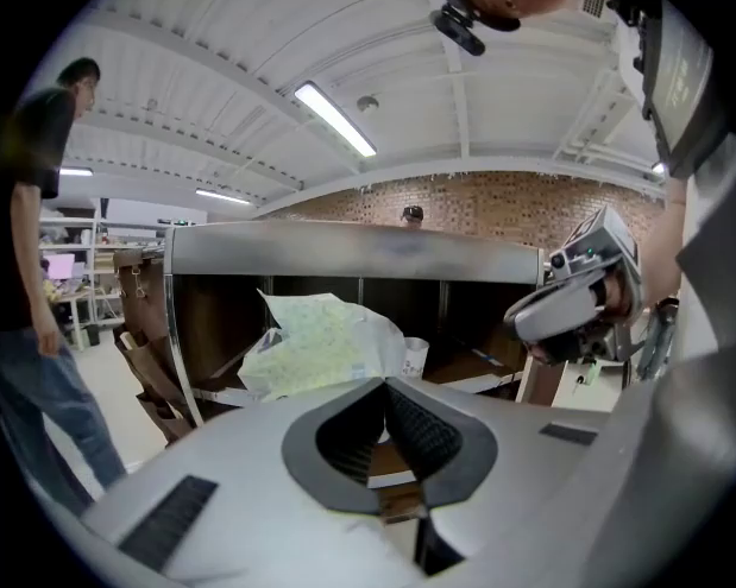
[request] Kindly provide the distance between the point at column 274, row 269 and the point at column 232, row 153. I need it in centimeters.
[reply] Taking depth into account, the point at column 274, row 269 and the point at column 232, row 153 are 316.4 centimetres apart.
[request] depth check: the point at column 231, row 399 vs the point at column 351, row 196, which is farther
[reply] Between the point at column 231, row 399 and the point at column 351, row 196, the one lying at greater depth is the point at column 351, row 196.
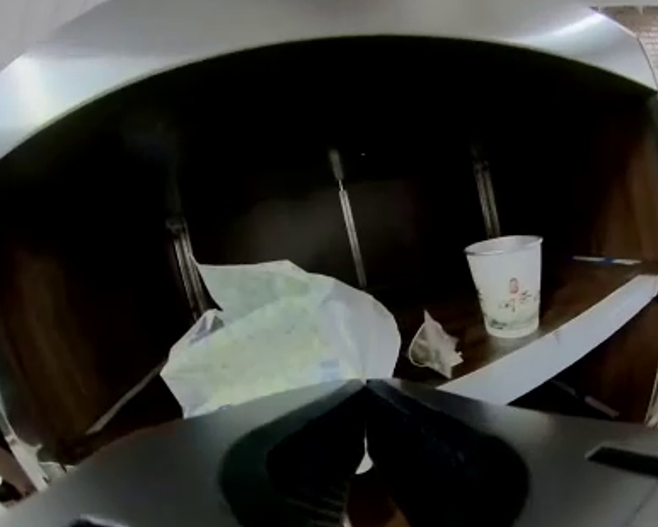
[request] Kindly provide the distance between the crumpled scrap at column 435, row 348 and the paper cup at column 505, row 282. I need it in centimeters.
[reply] Taking depth into account, the crumpled scrap at column 435, row 348 and the paper cup at column 505, row 282 are 8.2 centimetres apart.
